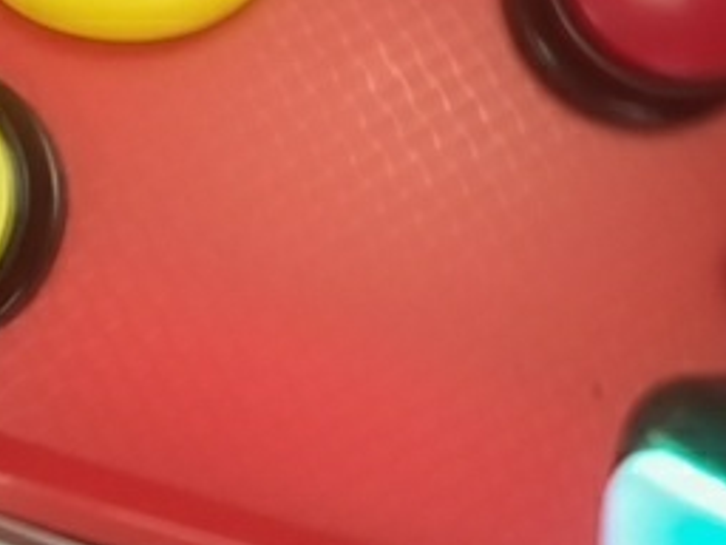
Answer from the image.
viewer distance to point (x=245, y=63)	28 cm
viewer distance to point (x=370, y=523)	28 cm
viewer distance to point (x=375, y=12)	29 cm
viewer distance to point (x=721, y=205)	30 cm
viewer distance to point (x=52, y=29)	28 cm
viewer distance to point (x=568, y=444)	29 cm
